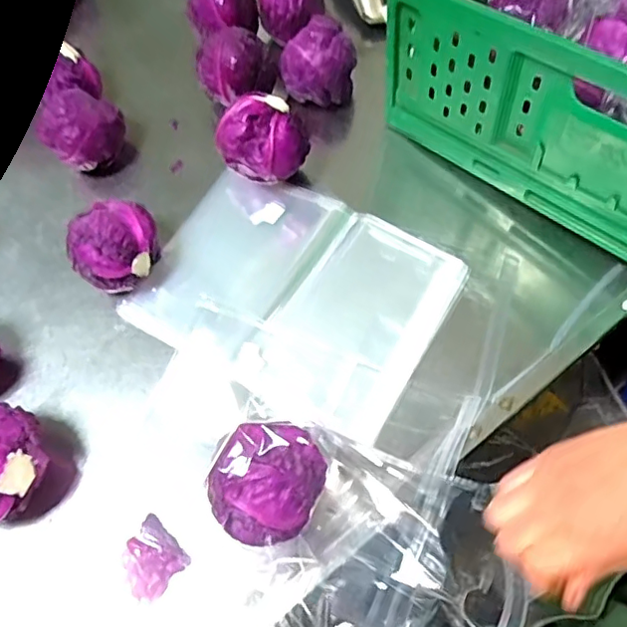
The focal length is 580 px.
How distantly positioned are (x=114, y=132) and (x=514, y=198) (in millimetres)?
517

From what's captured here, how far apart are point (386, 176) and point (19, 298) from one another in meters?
0.539

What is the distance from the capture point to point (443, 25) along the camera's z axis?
2.025ft

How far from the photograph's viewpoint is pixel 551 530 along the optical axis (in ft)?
1.099

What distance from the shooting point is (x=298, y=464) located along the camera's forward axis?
508 mm

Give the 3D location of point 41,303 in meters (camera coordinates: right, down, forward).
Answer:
(-0.323, -0.012, 0.689)

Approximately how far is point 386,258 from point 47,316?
407mm

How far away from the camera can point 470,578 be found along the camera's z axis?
44.4cm

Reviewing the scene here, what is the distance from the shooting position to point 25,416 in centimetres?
55.6

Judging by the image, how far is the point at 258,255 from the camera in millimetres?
716

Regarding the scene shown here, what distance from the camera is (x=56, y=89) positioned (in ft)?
2.409

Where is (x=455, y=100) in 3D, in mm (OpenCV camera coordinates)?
(165, -248, 675)

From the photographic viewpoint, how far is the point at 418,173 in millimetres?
833

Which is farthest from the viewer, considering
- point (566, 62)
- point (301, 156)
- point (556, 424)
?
point (556, 424)

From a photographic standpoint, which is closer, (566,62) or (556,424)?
(566,62)

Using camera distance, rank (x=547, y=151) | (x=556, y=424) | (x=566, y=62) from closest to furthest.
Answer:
(x=566, y=62), (x=547, y=151), (x=556, y=424)

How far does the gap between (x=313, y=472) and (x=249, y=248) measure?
30.4cm

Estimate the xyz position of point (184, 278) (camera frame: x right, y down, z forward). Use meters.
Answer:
(-0.157, -0.043, 0.709)

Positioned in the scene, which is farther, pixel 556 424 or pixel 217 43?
pixel 556 424

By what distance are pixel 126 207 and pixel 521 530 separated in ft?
1.697

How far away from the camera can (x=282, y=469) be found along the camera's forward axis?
0.496 m

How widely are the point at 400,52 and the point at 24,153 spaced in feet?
1.680

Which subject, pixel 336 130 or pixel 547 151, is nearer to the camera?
pixel 547 151
